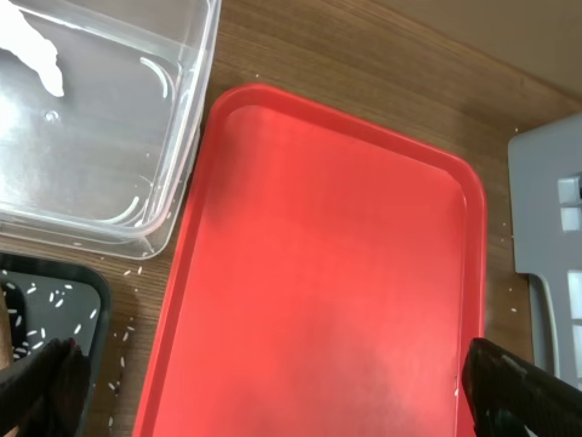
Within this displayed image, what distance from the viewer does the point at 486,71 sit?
492mm

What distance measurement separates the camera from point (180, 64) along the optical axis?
1.109ft

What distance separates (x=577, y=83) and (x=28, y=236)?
25.54 inches

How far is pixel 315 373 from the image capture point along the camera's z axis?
0.33 metres

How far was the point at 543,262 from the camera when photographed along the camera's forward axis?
0.41m

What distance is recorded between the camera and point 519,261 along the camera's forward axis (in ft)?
1.43

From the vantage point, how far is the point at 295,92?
1.253 feet

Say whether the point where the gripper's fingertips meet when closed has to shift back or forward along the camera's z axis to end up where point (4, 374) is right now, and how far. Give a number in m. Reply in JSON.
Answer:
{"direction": "back", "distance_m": 0.025}

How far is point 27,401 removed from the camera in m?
0.07

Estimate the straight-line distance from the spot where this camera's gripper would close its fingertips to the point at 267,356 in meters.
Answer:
0.23

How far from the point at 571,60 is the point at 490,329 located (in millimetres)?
348

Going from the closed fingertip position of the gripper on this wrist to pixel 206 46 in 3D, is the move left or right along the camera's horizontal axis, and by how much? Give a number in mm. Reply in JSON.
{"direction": "left", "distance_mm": 48}

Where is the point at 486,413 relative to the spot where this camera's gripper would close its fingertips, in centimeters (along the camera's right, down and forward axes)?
(4.7, 0.8, -0.8)

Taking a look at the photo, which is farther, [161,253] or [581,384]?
[581,384]

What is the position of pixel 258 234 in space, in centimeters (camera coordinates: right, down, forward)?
(-2.8, 1.4, 33.5)

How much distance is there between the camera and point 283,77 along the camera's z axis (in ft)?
1.25

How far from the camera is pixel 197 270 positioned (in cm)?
31.0

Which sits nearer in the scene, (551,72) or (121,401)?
(121,401)

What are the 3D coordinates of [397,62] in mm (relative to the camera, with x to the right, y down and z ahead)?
(117, -173, 440)

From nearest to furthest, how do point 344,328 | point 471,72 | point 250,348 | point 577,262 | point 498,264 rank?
1. point 250,348
2. point 344,328
3. point 577,262
4. point 498,264
5. point 471,72

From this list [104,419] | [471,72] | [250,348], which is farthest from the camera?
[471,72]

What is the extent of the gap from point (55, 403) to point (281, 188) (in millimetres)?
282

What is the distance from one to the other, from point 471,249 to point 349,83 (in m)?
0.21

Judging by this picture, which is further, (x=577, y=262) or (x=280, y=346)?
(x=577, y=262)

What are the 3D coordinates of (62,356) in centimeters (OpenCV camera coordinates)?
(-5.0, 3.0, 8.4)

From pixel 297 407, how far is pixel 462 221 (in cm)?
25.4

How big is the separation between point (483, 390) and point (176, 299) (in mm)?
244
